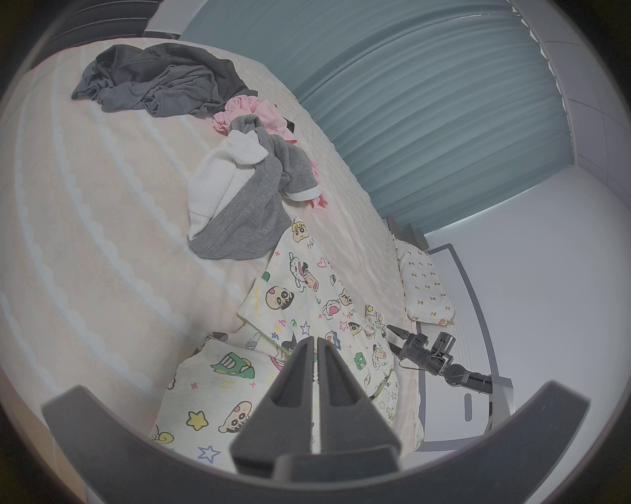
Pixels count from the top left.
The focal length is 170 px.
**which is deeper the surface at (335, 333) or the surface at (366, 165)**
I think the surface at (366, 165).

**what depth is the surface at (186, 283) at**
It's about 0.174 m away.

**More than 0.23 m between the camera and the surface at (355, 340)? Return a boolean.**
true

**What distance is the surface at (416, 171) from the camera at?**
I'd estimate 1.230 m.

**Who is nearer to the camera, the surface at (264, 165) or the surface at (400, 197)?**
The surface at (264, 165), it seems.

**Estimate, in the real 3D scene, the distance from the surface at (186, 283) to the surface at (400, 197).**
The distance is about 1.660 m.

**how far away is the surface at (355, 340) from the surface at (264, 165)**
About 0.419 m, straight-line.

